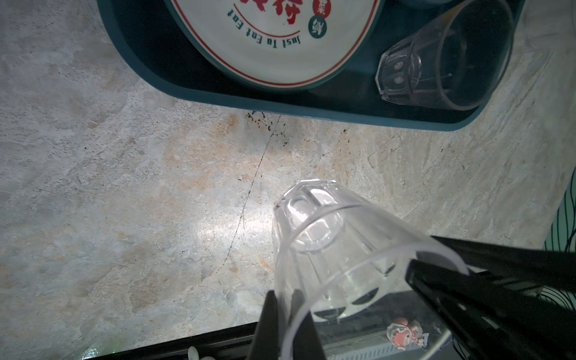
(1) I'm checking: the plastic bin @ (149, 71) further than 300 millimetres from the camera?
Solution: No.
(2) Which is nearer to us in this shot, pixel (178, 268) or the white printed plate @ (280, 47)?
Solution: The white printed plate @ (280, 47).
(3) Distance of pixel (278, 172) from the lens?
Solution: 257 millimetres.
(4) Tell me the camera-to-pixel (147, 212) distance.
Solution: 231 millimetres.
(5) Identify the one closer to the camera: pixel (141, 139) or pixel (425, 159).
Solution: Pixel (141, 139).
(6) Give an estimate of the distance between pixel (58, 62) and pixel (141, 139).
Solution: 83 millimetres.
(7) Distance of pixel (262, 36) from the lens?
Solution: 186 millimetres.
